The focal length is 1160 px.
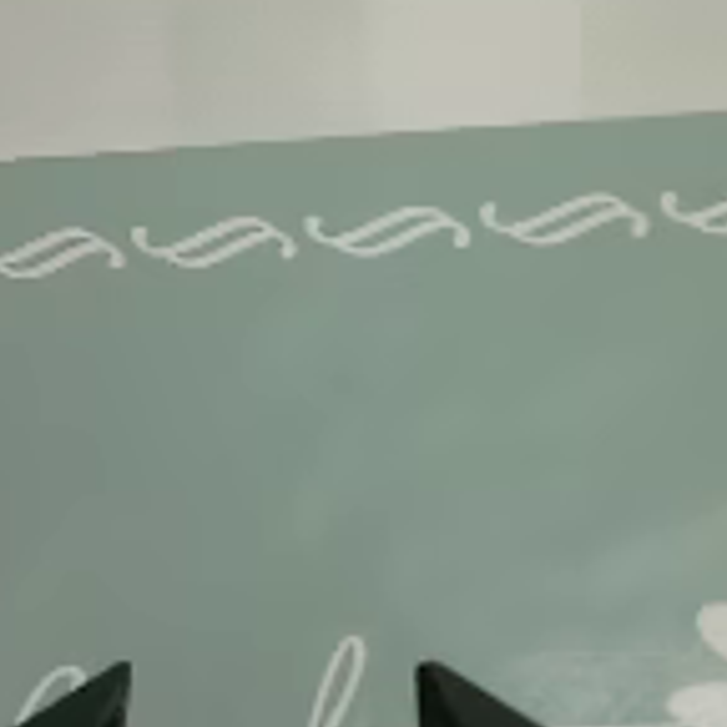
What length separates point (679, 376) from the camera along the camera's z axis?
249 mm

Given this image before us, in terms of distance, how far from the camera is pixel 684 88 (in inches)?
9.37

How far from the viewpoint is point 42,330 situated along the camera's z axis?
24.1 centimetres

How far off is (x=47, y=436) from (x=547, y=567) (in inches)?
4.46

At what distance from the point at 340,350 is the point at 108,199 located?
57 millimetres

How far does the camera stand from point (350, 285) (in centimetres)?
24.2

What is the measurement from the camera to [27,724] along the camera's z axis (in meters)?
0.157

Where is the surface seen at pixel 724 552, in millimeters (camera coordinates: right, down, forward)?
(78, 42, 257)

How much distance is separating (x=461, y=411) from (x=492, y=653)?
57 millimetres

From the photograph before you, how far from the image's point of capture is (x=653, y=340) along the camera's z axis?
248 mm

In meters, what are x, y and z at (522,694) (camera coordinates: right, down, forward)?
(0.036, 0.075, 0.263)

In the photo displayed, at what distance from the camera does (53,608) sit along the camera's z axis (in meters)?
0.254

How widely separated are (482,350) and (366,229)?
0.115 feet

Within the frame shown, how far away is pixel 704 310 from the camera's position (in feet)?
0.810

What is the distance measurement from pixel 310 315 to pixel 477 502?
2.15 inches

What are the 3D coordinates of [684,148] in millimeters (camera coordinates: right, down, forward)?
(63, -42, 240)

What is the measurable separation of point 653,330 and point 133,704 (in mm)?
142

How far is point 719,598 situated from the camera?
25.9cm
